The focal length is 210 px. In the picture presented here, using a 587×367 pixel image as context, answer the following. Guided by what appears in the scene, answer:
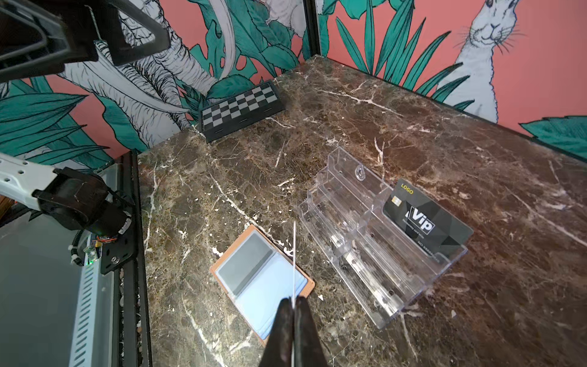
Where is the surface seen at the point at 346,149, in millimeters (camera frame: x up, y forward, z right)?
(68, 461, 117)

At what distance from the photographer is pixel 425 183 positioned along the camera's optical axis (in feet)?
1.210

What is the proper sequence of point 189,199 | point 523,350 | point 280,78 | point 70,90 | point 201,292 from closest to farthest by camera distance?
1. point 523,350
2. point 201,292
3. point 189,199
4. point 70,90
5. point 280,78

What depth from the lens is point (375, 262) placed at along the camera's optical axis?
0.308 meters

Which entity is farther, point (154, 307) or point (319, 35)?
point (319, 35)

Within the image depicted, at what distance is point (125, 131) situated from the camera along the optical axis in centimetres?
64.0

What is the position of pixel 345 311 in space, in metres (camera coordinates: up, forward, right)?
(-0.164, 0.280, 0.072)

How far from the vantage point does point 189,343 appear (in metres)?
0.299

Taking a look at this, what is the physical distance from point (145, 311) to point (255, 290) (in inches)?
7.91

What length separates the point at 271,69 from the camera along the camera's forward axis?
0.771 m

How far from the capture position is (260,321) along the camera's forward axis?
0.287 m

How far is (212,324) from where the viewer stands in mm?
307

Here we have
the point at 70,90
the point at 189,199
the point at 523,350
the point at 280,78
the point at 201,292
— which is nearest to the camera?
the point at 523,350

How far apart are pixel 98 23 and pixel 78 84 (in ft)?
1.611

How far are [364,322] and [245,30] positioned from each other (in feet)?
2.537

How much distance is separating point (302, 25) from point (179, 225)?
73.2 cm

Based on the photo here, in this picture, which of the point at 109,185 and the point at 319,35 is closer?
the point at 109,185

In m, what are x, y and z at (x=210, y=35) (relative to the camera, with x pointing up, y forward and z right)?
(0.409, 0.620, -0.248)

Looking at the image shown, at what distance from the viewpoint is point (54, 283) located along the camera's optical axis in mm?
415

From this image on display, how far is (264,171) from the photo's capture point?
0.477 meters

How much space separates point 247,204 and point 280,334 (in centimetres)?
37.5

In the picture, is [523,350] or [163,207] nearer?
[523,350]

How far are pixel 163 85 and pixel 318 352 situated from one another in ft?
2.508
